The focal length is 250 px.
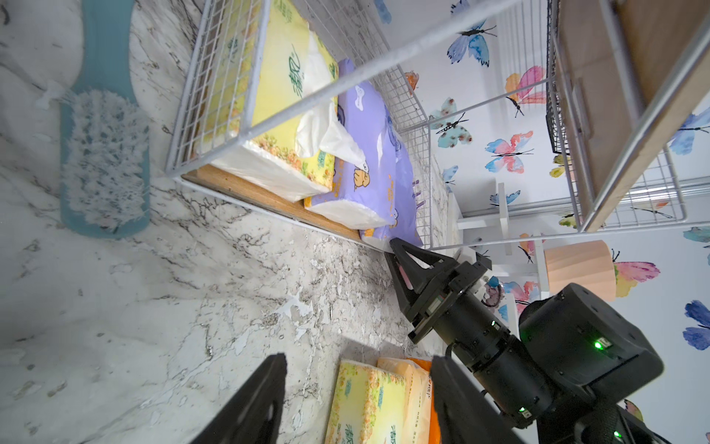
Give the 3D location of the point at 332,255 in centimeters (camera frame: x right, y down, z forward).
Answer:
(-2.9, 3.3, 29.4)

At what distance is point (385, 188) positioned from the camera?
0.263 meters

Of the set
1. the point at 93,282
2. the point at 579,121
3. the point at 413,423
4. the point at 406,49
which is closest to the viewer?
the point at 406,49

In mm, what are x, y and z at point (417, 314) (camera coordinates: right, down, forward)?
(60, 83, 252)

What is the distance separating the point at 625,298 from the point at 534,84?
1.792ft

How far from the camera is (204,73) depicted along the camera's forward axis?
0.169 meters

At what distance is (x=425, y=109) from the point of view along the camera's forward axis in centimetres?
67.2

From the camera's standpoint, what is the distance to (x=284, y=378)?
0.095 m

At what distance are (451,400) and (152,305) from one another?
168mm

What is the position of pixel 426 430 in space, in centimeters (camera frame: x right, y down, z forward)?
(9.3, 26.1, 34.0)

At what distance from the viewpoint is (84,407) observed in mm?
122

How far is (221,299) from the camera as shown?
182 millimetres

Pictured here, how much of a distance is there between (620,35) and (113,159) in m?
0.273

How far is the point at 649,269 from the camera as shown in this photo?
0.626 metres

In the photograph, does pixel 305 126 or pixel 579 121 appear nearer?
pixel 305 126

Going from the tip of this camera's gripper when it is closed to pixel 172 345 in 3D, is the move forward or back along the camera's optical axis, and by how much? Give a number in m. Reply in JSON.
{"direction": "forward", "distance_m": 0.059}

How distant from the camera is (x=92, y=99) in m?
0.127

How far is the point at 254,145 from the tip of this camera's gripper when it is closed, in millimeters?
125

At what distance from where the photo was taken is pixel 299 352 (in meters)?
0.238

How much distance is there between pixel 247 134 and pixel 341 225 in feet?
0.609

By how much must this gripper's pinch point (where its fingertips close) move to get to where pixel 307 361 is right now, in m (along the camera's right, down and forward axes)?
(-0.050, 0.074, 0.150)

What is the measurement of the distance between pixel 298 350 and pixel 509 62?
0.664m

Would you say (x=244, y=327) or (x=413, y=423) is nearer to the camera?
(x=244, y=327)

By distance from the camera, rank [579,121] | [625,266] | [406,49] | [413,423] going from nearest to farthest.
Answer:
1. [406,49]
2. [579,121]
3. [413,423]
4. [625,266]

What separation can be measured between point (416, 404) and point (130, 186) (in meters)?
0.367

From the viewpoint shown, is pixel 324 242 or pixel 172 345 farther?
pixel 324 242

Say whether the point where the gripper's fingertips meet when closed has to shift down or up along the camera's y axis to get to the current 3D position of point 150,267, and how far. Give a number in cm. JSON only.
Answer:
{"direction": "up", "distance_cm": 2.7}
